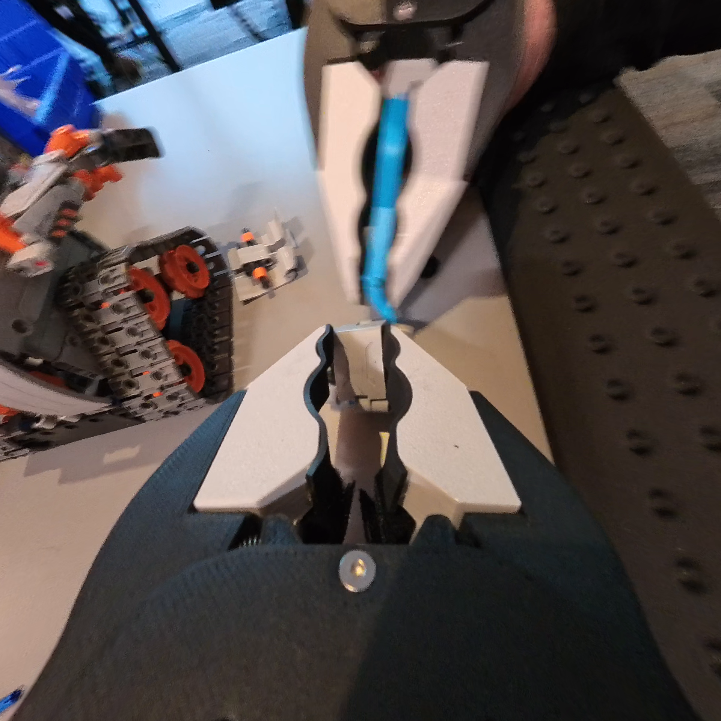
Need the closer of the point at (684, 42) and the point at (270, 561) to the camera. point at (270, 561)
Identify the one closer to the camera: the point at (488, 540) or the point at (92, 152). point at (488, 540)
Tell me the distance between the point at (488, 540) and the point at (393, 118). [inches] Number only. 5.9
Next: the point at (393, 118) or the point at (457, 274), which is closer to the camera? point at (393, 118)
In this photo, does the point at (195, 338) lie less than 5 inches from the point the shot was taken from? nope
